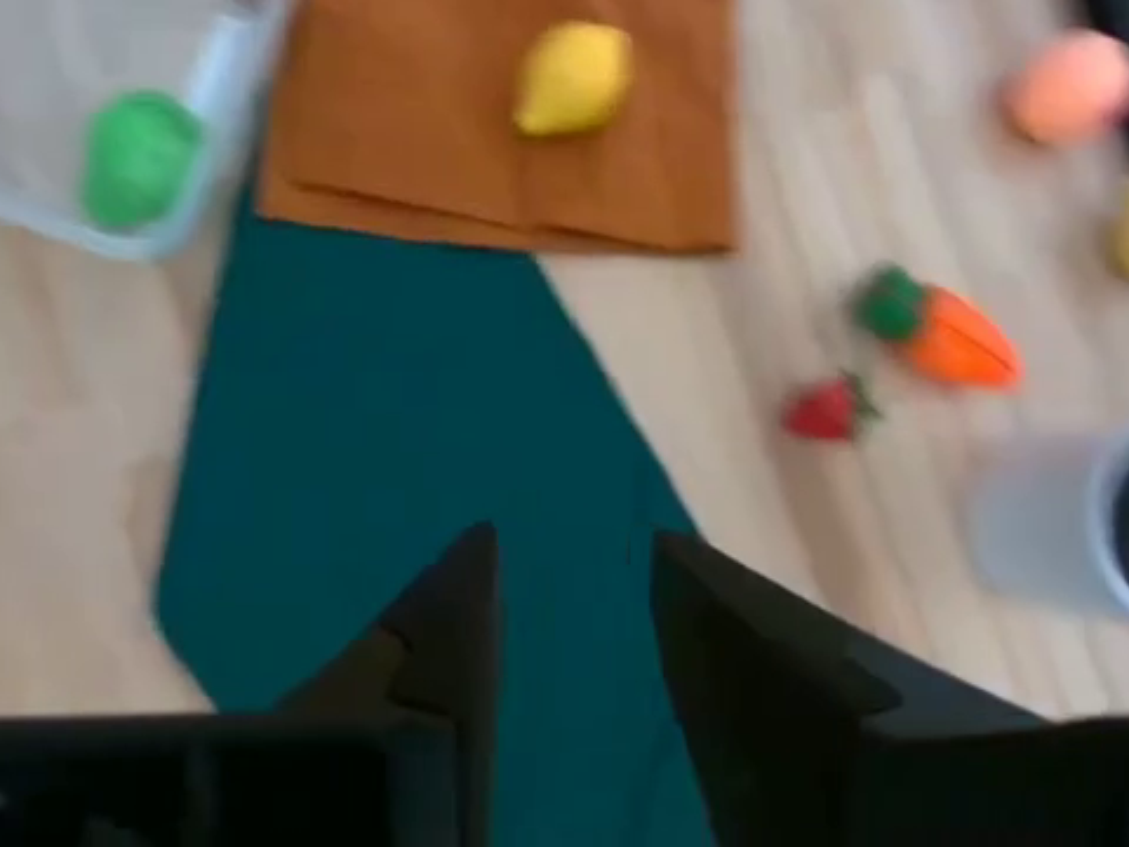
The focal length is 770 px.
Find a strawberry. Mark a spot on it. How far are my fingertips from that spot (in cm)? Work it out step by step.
Where the fingertips would meet: at (566, 560), depth ≈ 10.9 cm
Strawberry: at (831, 410), depth ≈ 36.4 cm
Ahead = object depth − fingertip depth = 36.4 − 10.9 = 25.5 cm
Right of the fingertips ≈ 15.1 cm
Down from the fingertips ≈ -2.8 cm
Straight-line distance = √(ahead² + right² + down²) = √(25.5² + 15.1² + (-2.8)²) = 29.8 cm
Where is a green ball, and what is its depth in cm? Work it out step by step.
Pixel: (147, 139)
Edge pixels: (134, 227), (152, 92)
Size in pixels = √((152 − 134)² + (227 − 92)²) = 136 px
Actual size ≈ 5.3 cm
Depth = focal length × actual size / size in pixels = 770 × 5.3 / 136 = 30.0 cm
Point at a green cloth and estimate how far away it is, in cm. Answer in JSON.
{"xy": [412, 415], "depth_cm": 35.0}
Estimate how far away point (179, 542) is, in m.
0.326
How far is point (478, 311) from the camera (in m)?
0.360
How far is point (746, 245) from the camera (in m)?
0.392
